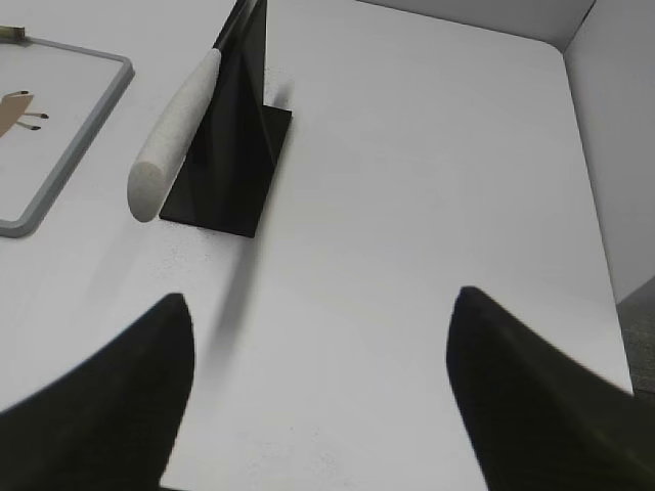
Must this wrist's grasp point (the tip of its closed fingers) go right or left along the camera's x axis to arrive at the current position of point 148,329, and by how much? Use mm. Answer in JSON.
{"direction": "left", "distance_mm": 34}

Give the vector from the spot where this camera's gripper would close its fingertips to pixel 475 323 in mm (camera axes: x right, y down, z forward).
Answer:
(31, -6, -18)

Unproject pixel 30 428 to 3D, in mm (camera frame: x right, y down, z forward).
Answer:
(-40, 27, 68)

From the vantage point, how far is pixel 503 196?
486mm

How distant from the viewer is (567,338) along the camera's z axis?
0.41m

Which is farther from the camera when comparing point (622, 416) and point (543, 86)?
point (543, 86)

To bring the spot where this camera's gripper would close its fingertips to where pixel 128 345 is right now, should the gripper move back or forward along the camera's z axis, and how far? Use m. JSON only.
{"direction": "back", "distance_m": 0.029}

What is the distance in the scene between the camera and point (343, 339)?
0.38m

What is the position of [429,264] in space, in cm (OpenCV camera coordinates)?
(8.5, 3.2, 42.7)

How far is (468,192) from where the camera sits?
481 millimetres

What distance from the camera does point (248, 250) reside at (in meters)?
0.41

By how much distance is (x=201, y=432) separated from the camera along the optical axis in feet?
1.07

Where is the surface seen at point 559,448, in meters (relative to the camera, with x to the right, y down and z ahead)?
(0.032, 0.031, 0.071)

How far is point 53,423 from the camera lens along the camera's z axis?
0.07 metres

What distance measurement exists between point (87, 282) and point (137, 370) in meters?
0.32

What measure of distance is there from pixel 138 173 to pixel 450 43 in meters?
0.49

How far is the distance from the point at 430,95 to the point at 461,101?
0.115ft

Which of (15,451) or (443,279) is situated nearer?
(15,451)

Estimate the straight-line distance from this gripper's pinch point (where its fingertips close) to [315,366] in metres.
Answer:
0.25

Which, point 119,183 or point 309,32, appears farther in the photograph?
point 309,32

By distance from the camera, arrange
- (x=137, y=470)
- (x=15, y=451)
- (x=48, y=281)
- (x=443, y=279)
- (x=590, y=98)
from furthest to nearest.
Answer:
(x=590, y=98), (x=443, y=279), (x=48, y=281), (x=137, y=470), (x=15, y=451)

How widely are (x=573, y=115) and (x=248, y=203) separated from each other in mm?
391

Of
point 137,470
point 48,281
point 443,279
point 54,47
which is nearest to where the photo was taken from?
point 137,470

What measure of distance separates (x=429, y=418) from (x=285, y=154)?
26.1cm

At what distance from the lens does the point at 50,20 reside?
1.735ft

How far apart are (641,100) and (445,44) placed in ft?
0.77

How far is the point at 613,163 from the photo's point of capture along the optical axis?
1.609 ft
